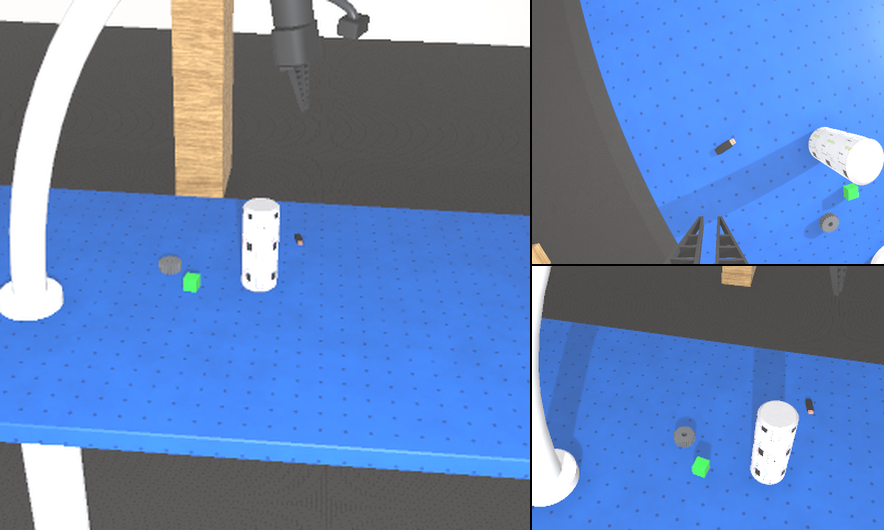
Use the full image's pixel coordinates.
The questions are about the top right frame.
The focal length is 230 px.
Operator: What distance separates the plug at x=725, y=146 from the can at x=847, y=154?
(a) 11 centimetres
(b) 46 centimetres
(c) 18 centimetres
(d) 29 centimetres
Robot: c
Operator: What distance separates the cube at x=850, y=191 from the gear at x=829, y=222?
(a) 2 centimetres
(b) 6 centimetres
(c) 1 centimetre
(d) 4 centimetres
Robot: b
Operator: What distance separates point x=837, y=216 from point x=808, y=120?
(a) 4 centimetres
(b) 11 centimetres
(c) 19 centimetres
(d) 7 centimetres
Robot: c
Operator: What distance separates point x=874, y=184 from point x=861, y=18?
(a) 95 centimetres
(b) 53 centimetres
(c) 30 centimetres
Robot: c
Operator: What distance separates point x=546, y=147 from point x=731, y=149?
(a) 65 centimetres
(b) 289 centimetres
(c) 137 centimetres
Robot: c
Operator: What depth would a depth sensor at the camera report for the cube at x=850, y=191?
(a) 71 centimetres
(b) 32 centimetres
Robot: b
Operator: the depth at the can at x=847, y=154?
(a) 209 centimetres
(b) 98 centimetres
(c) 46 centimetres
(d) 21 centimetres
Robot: d
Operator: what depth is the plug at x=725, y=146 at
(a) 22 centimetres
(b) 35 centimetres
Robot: b
